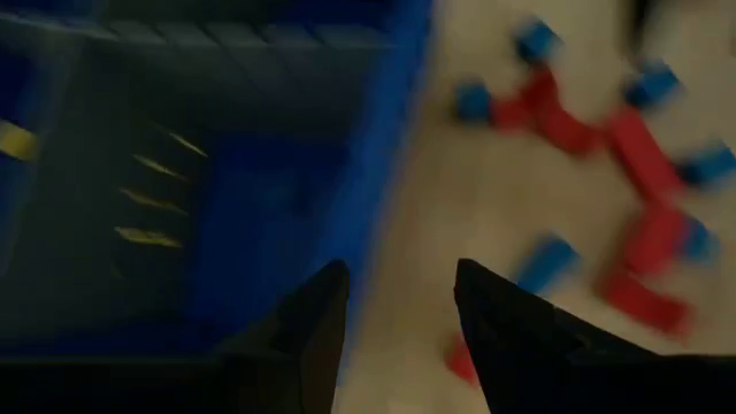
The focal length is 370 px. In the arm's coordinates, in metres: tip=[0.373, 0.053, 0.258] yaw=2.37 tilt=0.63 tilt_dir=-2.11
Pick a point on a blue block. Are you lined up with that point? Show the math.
Blue block: pixel (553, 259)
Where the gripper would land if lowered vertically: (428, 297)
Error right in the image ≈ 0.112 m
Error up in the image ≈ 0.031 m
Image right, in the arm's axes = (cos(yaw), sin(yaw)) = (cos(2.37), sin(2.37)) = (-0.717, 0.697)
Image up, in the arm's axes = (-sin(yaw), cos(yaw)) = (-0.697, -0.717)
Move = error right · image right + error up · image up = 0.112 · (-0.717, 0.697) + 0.031 · (-0.697, -0.717) = (-0.102, 0.056) m
New position = tip + move = (0.373, 0.053) + (-0.102, 0.056) = (0.271, 0.109) m
Distance to move = √((-0.102)² + 0.056²) = 0.116 m
Lined up (within 0.02 m)? 0.116 ≥ 0.02, so no
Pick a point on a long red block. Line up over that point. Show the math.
Long red block: pixel (656, 242)
Where the gripper would land if lowered vertically: (428, 297)
Error right in the image ≈ 0.189 m
Error up in the image ≈ 0.041 m
Image right, in the arm's axes = (cos(yaw), sin(yaw)) = (cos(2.37), sin(2.37)) = (-0.717, 0.697)
Image up, in the arm's axes = (-sin(yaw), cos(yaw)) = (-0.697, -0.717)
Move = error right · image right + error up · image up = 0.189 · (-0.717, 0.697) + 0.041 · (-0.697, -0.717) = (-0.164, 0.102) m
New position = tip + move = (0.373, 0.053) + (-0.164, 0.102) = (0.209, 0.155) m
Distance to move = √((-0.164)² + 0.102²) = 0.193 m
Lined up to begin with (within 0.02 m)? 0.193 ≥ 0.02, so no
